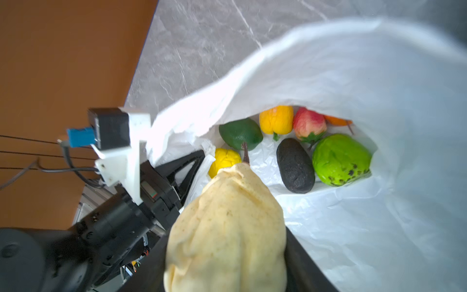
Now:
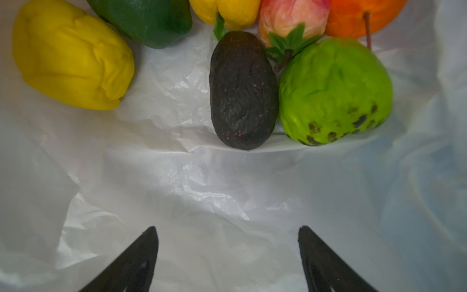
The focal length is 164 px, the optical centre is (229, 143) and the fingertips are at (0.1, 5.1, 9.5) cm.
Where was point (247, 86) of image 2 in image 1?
[295, 166]
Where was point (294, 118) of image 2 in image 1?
[322, 175]
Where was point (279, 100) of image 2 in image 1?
[313, 168]
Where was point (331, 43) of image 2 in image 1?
[328, 140]
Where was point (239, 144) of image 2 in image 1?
[298, 191]
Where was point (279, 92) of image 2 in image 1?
[312, 164]
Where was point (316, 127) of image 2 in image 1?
[332, 178]
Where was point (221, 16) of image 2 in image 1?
[275, 132]
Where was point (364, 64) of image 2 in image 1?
[345, 148]
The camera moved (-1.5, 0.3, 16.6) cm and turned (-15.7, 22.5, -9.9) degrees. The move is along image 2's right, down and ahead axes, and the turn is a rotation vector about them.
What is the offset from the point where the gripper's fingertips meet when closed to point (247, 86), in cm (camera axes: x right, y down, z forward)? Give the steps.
In image 1: (295, 166)
Lens distortion: small, but non-square pixels can throw off triangulation
Depth by eye ≈ 10.8 cm
Right of the camera ≈ 1.2 cm
Down from the camera ≈ -3.5 cm
From the fingertips = (right, down, depth) − fingertips = (1.2, -3.5, 10.8) − (0.1, 5.1, 9.5) = (1.1, -8.6, 1.3) cm
Between the fingers? no
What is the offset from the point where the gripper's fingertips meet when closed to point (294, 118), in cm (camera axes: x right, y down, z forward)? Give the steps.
In image 1: (322, 175)
Lens distortion: small
Without the rotation = (322, 175) rotated by (15.7, -22.5, 9.9) degrees = (246, 136)
Parallax in x = 246 − 294 = -48 px
Pixels from centre = 246 − 229 = 17 px
Depth = (focal length × move right − pixels from centre × move ahead) / parallax = (164 × (-1.5) − 17 × 16.6) / (-48) = (-246 − 282.2) / (-48) = -528.2 / (-48) = 11.0 cm
Right of the camera = (x − centre x) × depth / focal length = (294 − 229) × 11.0 / 164 = 4.4 cm
Down from the camera = (y − centre y) × depth / focal length = (118 − 143) × 11.0 / 164 = -1.7 cm
From the fingertips = (right, down, depth) − fingertips = (4.4, -1.7, 11.0) − (0.1, 5.1, 9.5) = (4.3, -6.8, 1.5) cm
Between the fingers? no
